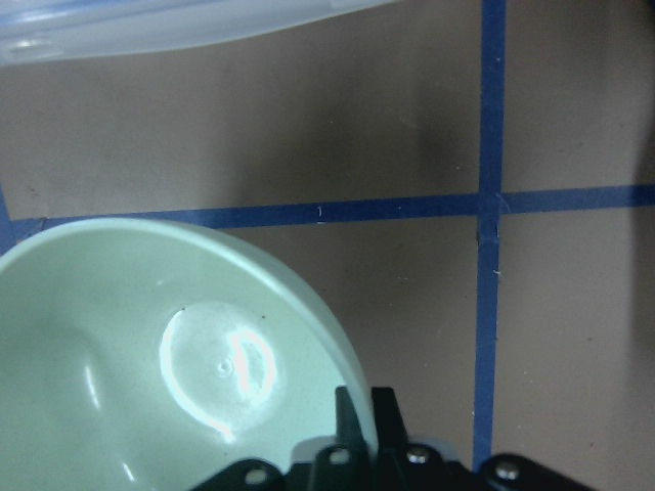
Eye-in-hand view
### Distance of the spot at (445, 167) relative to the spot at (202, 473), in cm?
approx 16.4 centimeters

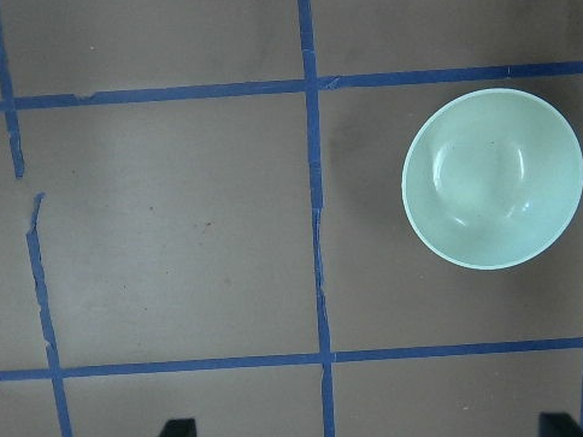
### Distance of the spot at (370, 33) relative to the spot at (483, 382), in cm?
approx 32.3 centimeters

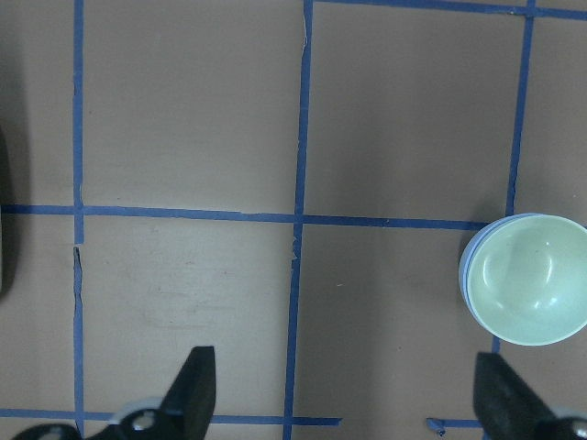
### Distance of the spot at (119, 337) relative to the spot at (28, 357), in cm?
approx 10.7 centimeters

